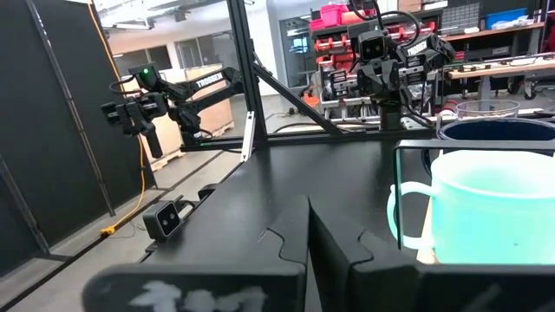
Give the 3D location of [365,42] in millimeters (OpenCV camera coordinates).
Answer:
(171, -227, 552)

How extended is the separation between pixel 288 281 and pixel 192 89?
2.679ft

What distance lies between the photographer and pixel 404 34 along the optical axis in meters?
1.862

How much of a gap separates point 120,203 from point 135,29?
9.690 ft

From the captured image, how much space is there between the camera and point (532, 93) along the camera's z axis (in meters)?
2.826

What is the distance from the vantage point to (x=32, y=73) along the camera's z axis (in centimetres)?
168.8

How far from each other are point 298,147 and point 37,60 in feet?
6.235

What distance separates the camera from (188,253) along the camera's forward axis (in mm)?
398

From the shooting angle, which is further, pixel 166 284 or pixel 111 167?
pixel 111 167

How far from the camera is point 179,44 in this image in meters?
4.149

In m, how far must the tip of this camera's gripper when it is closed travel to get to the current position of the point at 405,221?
0.342

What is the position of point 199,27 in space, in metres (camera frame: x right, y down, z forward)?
(-1.150, -1.885, 4.054)

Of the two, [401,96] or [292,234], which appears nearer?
[292,234]

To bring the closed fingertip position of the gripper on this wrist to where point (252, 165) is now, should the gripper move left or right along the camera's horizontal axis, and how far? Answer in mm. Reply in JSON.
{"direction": "left", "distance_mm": 74}

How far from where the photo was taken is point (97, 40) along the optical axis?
2.060 metres

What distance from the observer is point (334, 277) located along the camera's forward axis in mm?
70

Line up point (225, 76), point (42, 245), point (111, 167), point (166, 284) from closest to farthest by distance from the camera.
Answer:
point (166, 284) → point (225, 76) → point (42, 245) → point (111, 167)

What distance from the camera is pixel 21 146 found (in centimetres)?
163.0

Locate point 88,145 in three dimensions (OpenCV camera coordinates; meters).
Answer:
(-1.356, -0.084, 1.982)

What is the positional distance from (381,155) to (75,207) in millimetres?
2100

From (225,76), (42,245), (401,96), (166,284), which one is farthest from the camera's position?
(42,245)

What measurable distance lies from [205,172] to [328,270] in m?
3.004

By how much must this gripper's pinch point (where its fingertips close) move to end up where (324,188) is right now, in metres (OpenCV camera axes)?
(0.075, 0.041, 0.416)

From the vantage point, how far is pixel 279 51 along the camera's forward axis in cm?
444.1

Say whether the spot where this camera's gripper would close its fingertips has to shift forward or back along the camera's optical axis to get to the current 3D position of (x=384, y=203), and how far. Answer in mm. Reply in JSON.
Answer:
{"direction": "forward", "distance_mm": 342}

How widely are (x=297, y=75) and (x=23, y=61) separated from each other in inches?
137.07

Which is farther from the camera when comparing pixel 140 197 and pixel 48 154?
pixel 140 197
